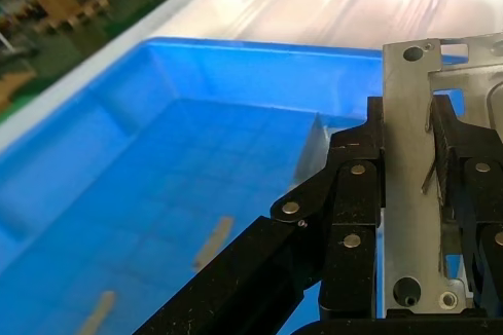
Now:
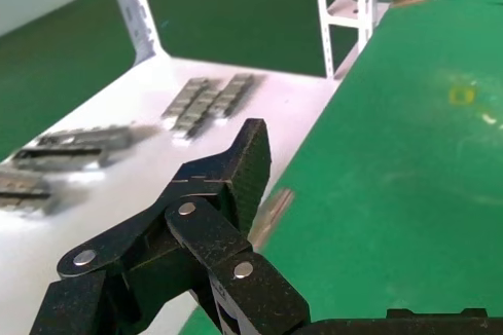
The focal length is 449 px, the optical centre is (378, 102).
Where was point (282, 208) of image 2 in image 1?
out of view
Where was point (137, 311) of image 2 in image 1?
on the gripper
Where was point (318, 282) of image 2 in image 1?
out of view
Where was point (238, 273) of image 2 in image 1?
on the gripper
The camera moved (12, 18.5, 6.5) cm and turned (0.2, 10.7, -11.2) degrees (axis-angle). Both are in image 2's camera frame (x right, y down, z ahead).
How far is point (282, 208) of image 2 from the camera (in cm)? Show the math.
Same point in image 1: out of view, so can't triangulate
Depth by eye ≈ 43.9 cm
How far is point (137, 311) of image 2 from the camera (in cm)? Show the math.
Same point in image 1: it moves with the camera, so can't triangulate
Depth by eye ≈ 9.9 cm
